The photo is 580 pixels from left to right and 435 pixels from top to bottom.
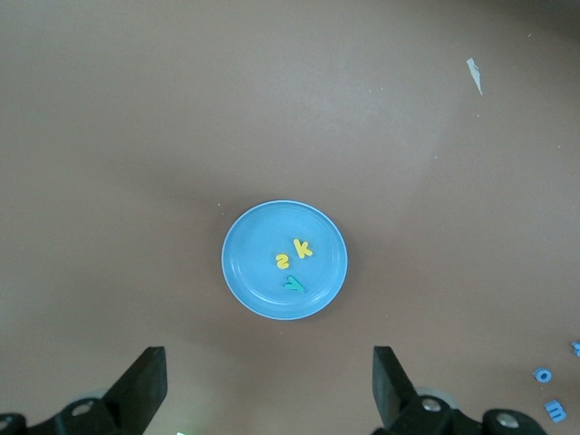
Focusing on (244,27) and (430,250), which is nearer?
(244,27)

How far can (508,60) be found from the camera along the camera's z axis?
1.662 ft

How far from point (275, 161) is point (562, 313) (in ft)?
1.776

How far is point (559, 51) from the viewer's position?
19.79 inches

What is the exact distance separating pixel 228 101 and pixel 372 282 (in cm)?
36.7

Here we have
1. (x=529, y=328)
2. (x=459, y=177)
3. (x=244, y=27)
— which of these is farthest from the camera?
(x=529, y=328)

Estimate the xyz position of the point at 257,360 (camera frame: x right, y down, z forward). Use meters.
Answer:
(-0.062, 0.246, 0.620)

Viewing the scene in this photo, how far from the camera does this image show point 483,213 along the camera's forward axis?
0.555 metres

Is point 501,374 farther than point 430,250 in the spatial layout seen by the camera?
Yes

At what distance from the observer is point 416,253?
1.873ft

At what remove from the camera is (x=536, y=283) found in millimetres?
577

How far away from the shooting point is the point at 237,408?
642mm

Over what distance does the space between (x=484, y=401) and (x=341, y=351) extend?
278 mm

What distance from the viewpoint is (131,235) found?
578 millimetres

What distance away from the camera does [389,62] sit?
1.679 ft

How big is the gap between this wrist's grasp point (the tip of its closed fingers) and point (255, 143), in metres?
0.422

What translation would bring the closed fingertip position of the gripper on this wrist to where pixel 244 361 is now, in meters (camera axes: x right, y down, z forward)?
(-0.076, 0.186, 0.457)

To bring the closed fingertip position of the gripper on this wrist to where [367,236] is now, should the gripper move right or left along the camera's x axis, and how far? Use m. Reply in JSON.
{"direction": "right", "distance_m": 0.131}

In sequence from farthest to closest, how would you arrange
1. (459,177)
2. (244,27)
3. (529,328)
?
(529,328)
(459,177)
(244,27)

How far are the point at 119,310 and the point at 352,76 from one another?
1.784 feet

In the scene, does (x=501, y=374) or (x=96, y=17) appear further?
(x=501, y=374)

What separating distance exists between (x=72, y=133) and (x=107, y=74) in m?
0.109

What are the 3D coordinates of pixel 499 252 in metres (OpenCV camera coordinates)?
(0.337, 0.050, 0.567)

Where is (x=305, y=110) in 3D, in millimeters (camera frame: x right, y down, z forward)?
(20, -168, 529)

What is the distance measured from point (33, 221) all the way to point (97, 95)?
9.37 inches

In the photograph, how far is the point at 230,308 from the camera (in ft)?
1.970

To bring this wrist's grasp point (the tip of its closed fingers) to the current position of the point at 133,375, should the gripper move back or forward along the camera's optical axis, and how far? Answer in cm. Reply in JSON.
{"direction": "back", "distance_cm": 4.1}
